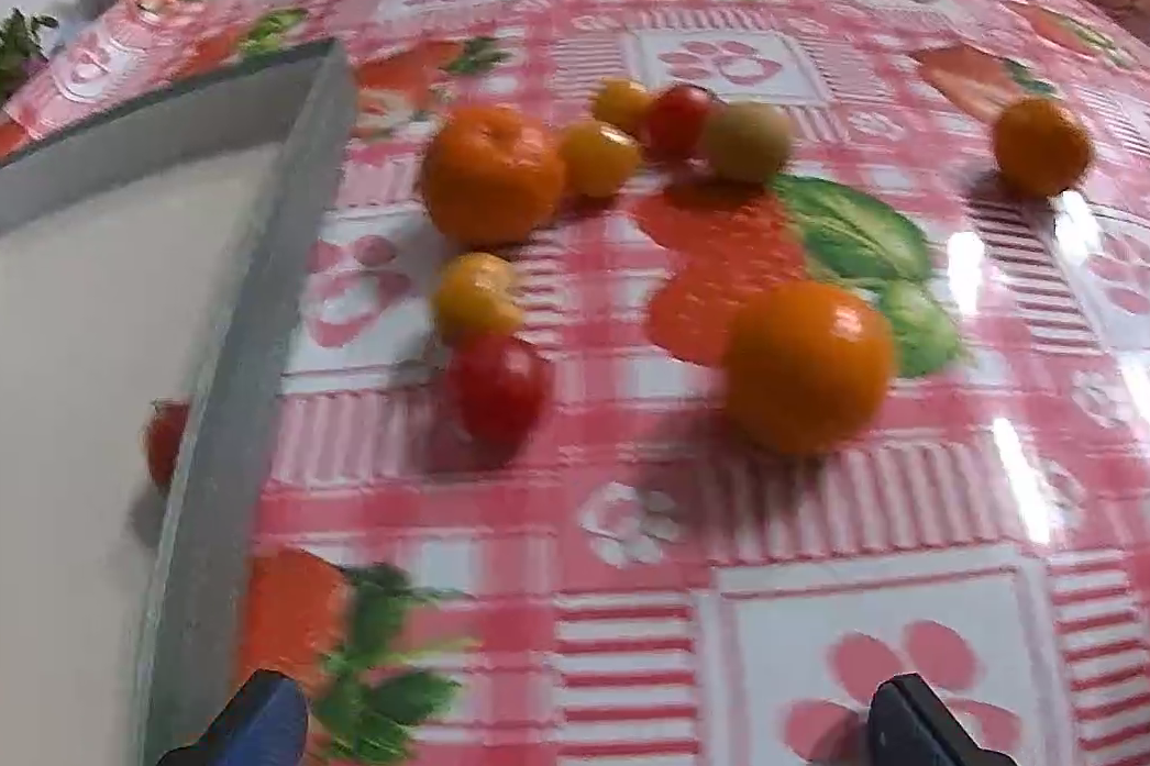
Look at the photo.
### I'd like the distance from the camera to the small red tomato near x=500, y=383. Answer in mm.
135 mm

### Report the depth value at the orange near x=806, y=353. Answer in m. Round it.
0.12 m

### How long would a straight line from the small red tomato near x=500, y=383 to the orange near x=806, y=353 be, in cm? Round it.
6 cm

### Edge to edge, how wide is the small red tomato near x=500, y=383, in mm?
21 mm

